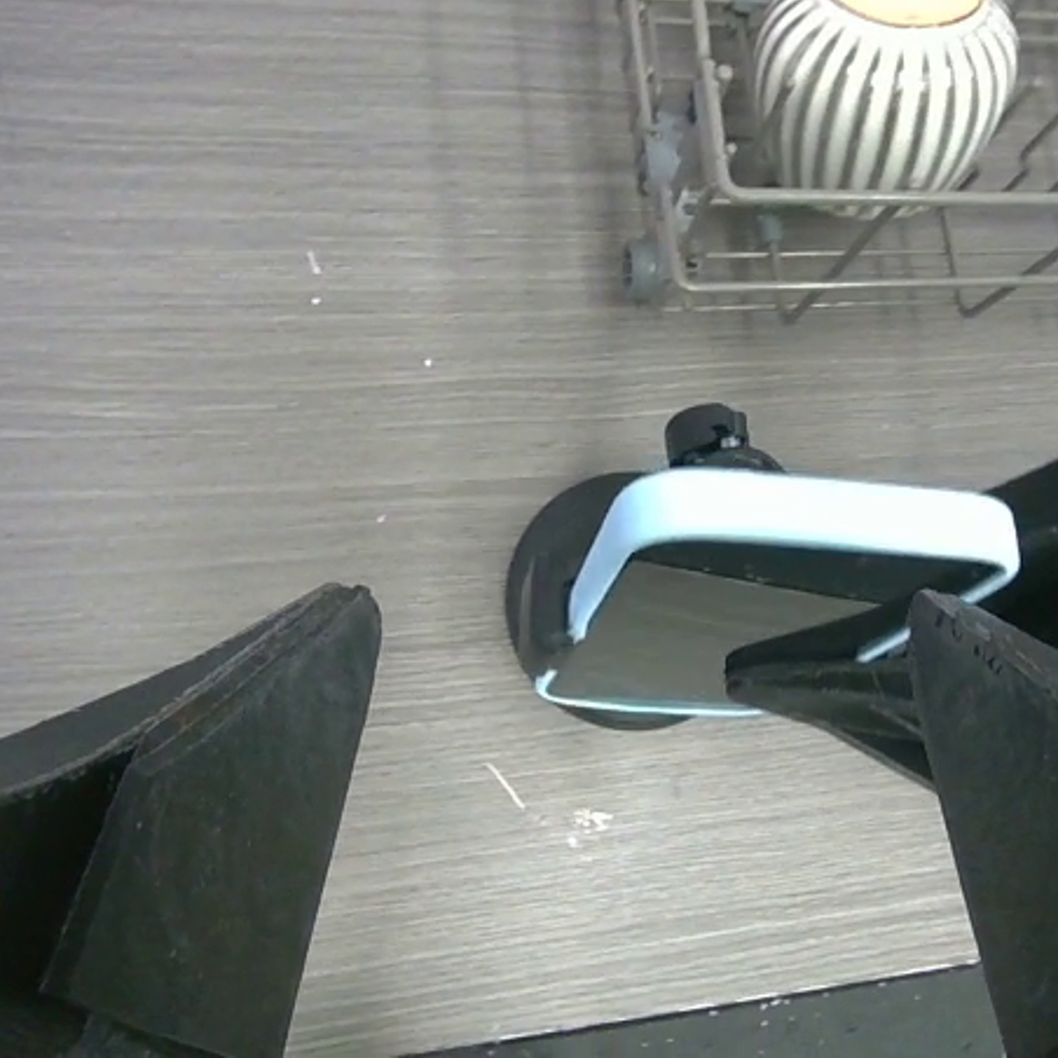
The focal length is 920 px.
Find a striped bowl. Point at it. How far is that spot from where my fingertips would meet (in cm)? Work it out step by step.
Where the fingertips would meet: pixel (641, 613), depth ≈ 14.9 cm
Striped bowl: pixel (885, 50), depth ≈ 32.1 cm
Ahead = object depth - fingertip depth = 32.1 - 14.9 = 17.2 cm
Right of the fingertips ≈ 8.2 cm
Down from the fingertips ≈ -17.7 cm
Distance = sqrt(ahead^2 + right^2 + down^2) = sqrt(17.2^2 + 8.2^2 + (-17.7)^2) = 26.0 cm
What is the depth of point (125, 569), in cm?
36.9
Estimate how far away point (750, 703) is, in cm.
24.2
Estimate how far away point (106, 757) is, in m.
0.079
